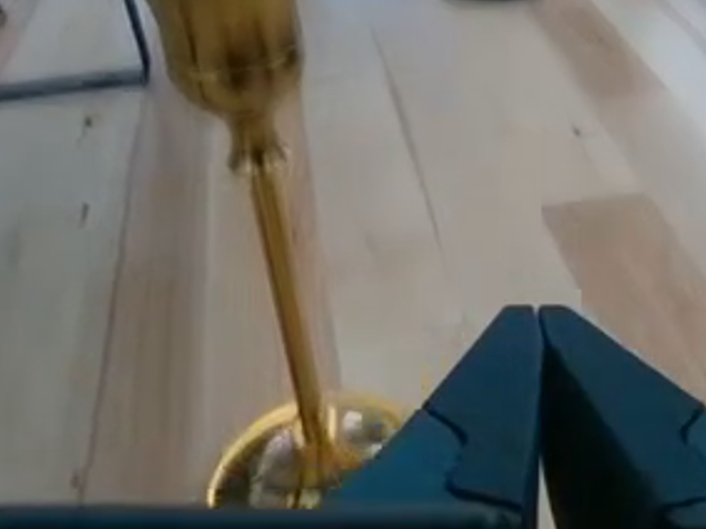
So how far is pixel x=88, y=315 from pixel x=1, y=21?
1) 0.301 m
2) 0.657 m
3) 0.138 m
1)
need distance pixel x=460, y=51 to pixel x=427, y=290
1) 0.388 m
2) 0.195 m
2)
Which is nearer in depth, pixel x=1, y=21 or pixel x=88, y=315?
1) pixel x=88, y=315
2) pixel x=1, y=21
1)
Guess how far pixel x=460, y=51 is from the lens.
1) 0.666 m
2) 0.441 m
2)
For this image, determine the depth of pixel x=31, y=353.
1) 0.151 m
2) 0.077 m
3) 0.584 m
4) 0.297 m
4)
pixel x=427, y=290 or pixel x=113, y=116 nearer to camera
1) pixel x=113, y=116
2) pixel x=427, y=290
2)
